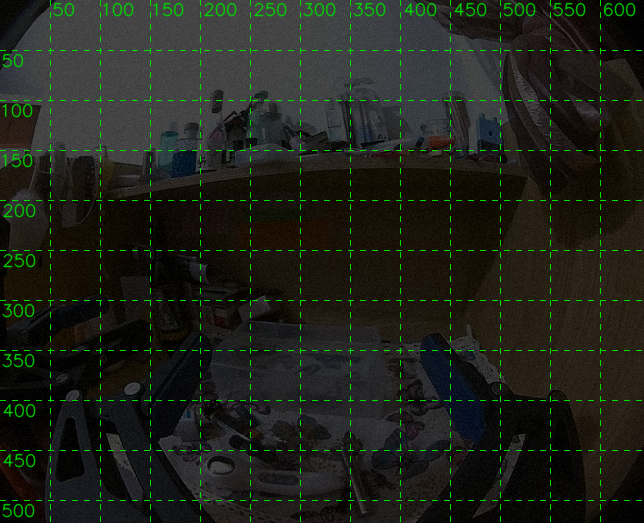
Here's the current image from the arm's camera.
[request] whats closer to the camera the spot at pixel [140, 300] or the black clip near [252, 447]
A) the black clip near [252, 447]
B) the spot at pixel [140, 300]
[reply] A
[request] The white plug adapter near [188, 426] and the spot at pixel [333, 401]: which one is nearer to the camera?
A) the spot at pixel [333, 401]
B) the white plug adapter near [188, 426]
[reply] B
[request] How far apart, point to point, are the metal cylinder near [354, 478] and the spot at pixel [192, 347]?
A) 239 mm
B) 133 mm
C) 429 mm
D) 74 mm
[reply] A
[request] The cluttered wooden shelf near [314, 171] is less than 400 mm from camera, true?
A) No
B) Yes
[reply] B
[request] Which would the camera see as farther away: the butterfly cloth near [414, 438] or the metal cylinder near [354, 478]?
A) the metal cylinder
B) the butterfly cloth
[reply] B
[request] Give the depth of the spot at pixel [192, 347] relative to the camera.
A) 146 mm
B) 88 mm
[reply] B
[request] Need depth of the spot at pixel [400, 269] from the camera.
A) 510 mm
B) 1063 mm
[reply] A
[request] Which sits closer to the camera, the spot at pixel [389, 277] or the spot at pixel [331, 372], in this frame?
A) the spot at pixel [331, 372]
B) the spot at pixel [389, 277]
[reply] A
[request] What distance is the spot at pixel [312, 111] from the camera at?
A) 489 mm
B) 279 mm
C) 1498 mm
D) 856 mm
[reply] A
